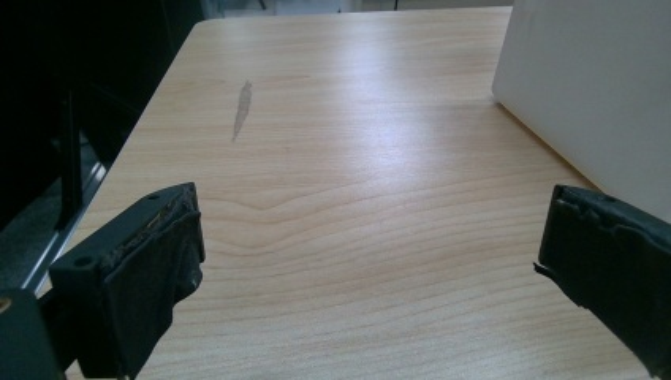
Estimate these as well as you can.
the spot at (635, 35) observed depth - 0.152 m
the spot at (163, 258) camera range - 0.072 m
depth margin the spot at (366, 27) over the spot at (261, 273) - 0.257 m
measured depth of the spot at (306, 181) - 0.194 m
